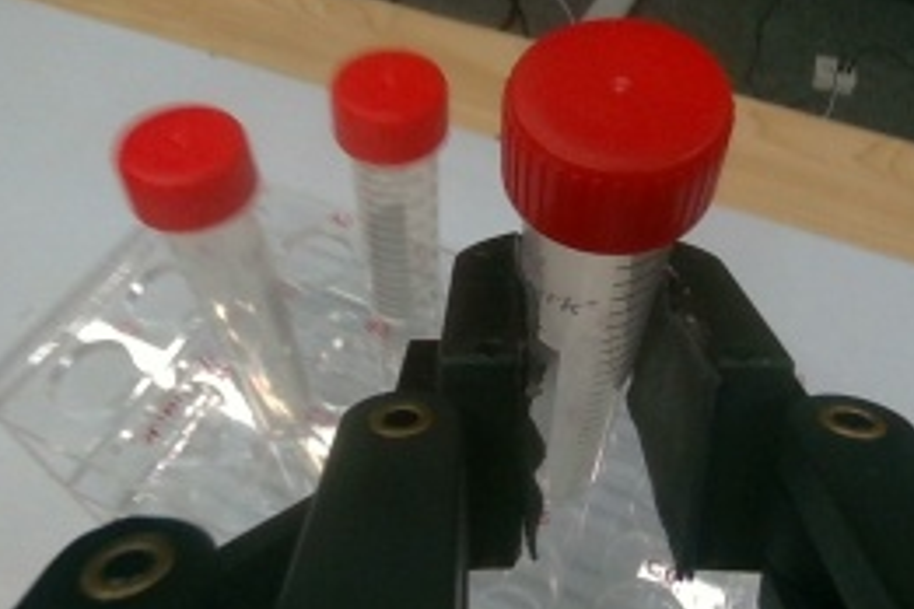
the red cap @ column 183, row 166 breadth ... 1.9 centimetres.
measured depth of the red cap @ column 183, row 166 ... 11.9 centimetres.
